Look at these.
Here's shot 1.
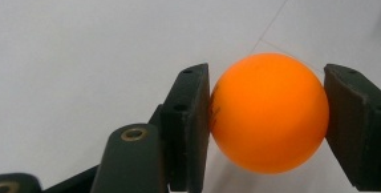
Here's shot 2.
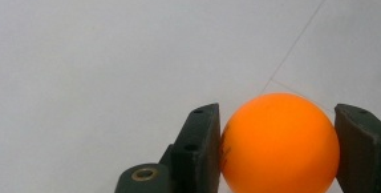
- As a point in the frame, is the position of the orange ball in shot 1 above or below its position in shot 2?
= above
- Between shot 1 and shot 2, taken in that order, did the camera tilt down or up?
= up
